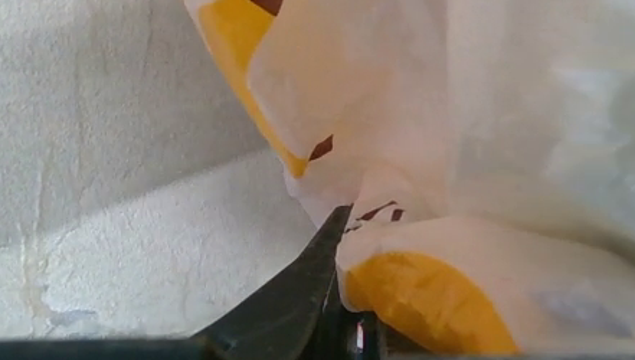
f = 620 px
Q1. What's the z-distance of the point at x=9, y=264 from the camera? (in centimetres) Return JSON.
A1. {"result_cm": 16.2}

Q2. which one is more distant the point at x=386, y=327 or the point at x=143, y=0
Return JSON.
A2. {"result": "point at x=143, y=0"}

Q3. Measure how far the point at x=39, y=81 and the point at x=48, y=15 are from each other. (in centimetres) Return JSON.
A3. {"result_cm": 1.5}

Q4. How much distance separates the camera from the point at x=95, y=228? (in centimetres) Return JSON.
A4. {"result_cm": 16.6}

Q5. I want to know how far the point at x=39, y=81 is from the camera. (in centimetres) Return JSON.
A5. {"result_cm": 14.2}

Q6. What's the as-the-crow-flies distance from the point at x=143, y=0 to the point at x=9, y=264? (in centimetres) Return JSON.
A6. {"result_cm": 7.3}

Q7. Depth estimate for the point at x=48, y=15, please. (in centimetres) Return JSON.
A7. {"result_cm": 13.6}

